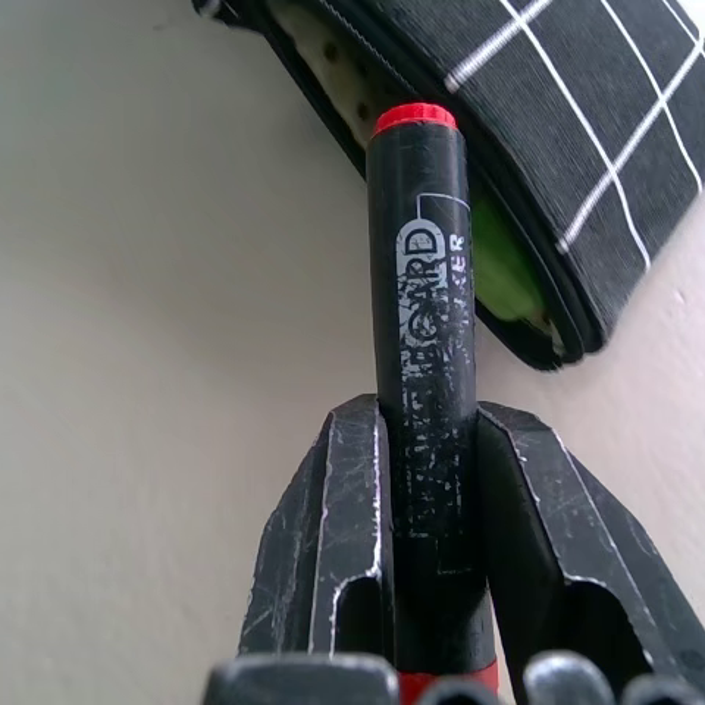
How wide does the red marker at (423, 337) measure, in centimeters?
1.5cm
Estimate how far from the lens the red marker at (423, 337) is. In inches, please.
3.5in
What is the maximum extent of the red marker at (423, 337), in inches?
3.5in
